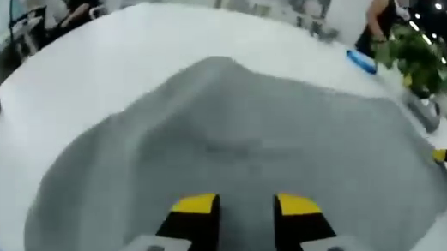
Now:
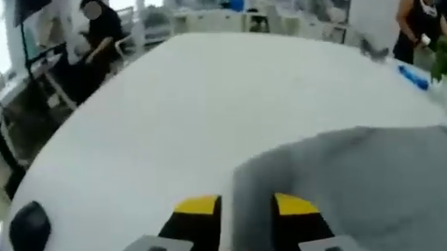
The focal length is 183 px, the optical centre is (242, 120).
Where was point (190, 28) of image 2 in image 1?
[162, 2]
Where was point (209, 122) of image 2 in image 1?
[113, 59]
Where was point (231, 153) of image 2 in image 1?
[111, 74]
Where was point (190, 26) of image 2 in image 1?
[165, 0]
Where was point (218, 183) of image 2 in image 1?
[91, 89]
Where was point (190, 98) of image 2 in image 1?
[113, 46]
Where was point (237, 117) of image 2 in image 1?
[133, 56]
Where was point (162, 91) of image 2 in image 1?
[99, 42]
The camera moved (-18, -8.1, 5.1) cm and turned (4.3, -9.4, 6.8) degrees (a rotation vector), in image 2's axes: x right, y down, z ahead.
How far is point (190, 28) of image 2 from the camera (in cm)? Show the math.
Same point in image 1: (162, 2)
Lens distortion: too large to triangulate
Estimated depth ≈ 214.7 cm
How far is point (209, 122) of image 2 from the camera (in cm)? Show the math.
Same point in image 1: (113, 59)
Lens distortion: too large to triangulate
Estimated depth ≈ 30.3 cm
